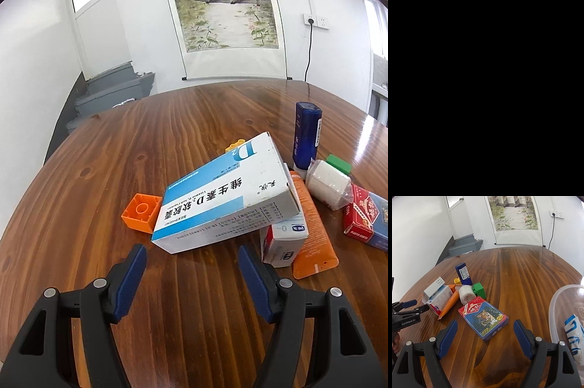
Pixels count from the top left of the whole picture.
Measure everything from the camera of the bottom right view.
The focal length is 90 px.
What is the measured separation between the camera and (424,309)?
0.19 meters

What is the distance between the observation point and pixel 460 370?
101 mm

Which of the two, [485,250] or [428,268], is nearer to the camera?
[485,250]

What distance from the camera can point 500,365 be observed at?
0.10 metres

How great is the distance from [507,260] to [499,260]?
0.129 feet

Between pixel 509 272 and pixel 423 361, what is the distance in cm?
36.3

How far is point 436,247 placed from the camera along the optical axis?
1.56 metres

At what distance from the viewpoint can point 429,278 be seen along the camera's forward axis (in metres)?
0.49

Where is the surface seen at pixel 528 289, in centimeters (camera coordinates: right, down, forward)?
(10.8, -0.7, 22.6)

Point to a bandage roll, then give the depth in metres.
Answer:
[466, 295], 0.201 metres

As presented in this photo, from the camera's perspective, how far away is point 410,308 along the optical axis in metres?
0.27

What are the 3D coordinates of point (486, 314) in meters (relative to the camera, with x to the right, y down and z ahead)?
(-0.002, 0.041, 0.164)

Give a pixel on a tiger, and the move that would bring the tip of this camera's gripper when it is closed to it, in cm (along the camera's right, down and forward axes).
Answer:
[484, 317], offset (-0.4, 0.3, 3.1)

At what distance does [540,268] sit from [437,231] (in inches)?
83.48

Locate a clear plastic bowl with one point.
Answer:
(565, 302)

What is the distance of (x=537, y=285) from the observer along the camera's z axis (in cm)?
23.3

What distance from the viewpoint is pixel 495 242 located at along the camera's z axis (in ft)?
4.35

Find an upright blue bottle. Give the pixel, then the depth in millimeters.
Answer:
(463, 274), 223 millimeters

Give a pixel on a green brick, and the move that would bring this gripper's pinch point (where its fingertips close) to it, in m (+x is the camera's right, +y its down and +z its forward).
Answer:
(480, 290), offset (-0.016, -0.048, 0.086)

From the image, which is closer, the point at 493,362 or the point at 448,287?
the point at 493,362

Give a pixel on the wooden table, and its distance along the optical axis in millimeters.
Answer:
[531,278], 262 millimeters

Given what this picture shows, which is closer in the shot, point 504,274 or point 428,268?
point 504,274

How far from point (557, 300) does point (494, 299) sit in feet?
0.48
